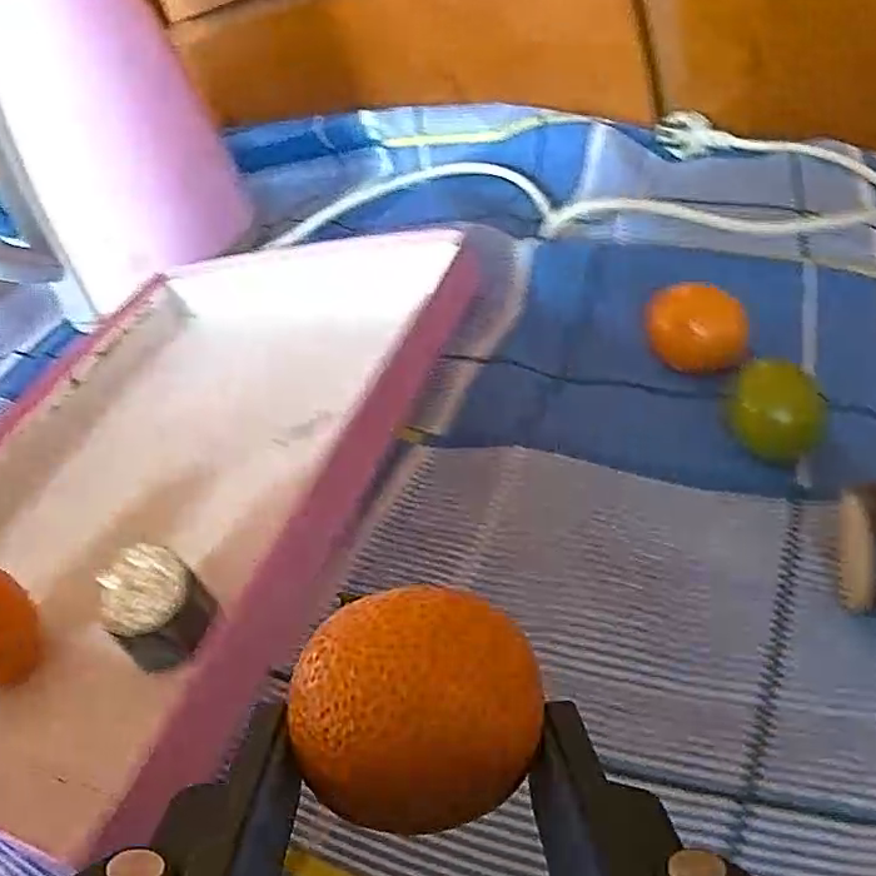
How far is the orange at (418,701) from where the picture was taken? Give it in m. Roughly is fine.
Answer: Looks like 0.10 metres.
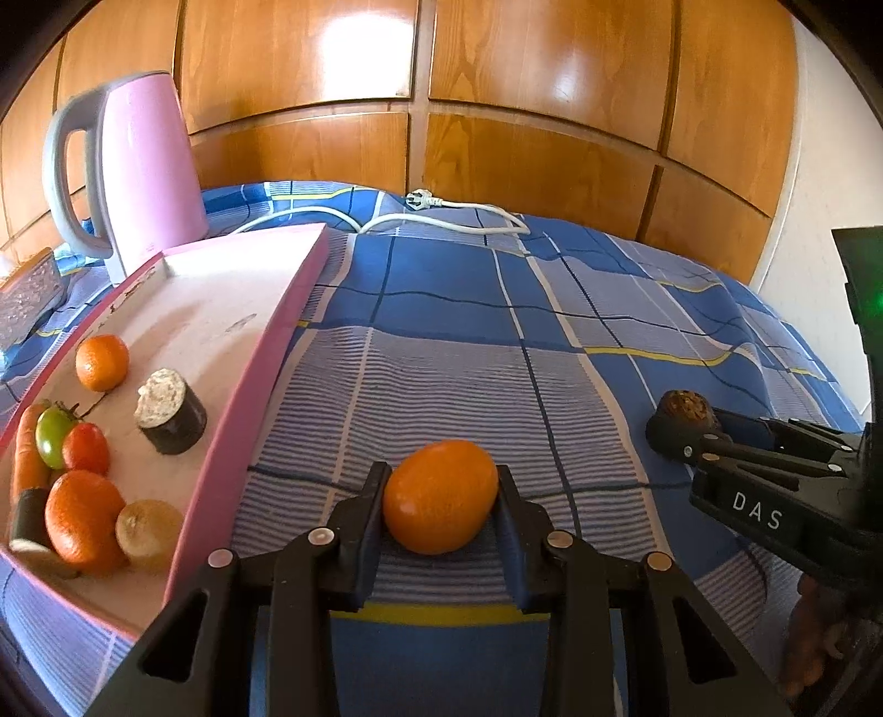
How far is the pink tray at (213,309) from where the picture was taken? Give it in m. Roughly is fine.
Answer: Looks like 0.20 metres.
